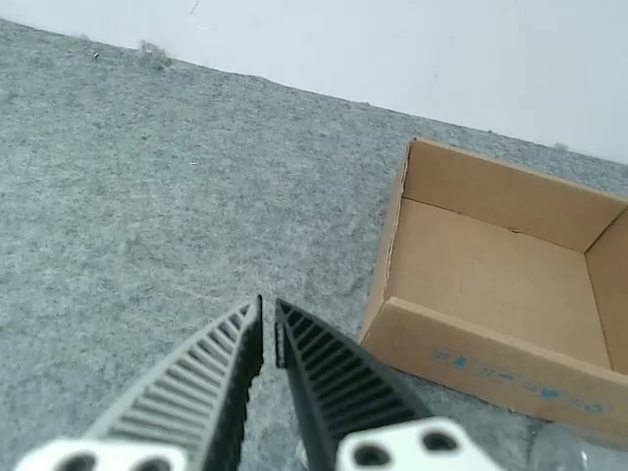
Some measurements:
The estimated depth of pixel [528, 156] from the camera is 40.0 centimetres.
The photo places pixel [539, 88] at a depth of 41.5 centimetres.
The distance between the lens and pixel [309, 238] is 29.2 centimetres.
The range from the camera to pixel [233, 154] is 33.0 centimetres.
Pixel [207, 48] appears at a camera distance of 42.1 centimetres.
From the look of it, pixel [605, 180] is 39.4 centimetres from the camera.
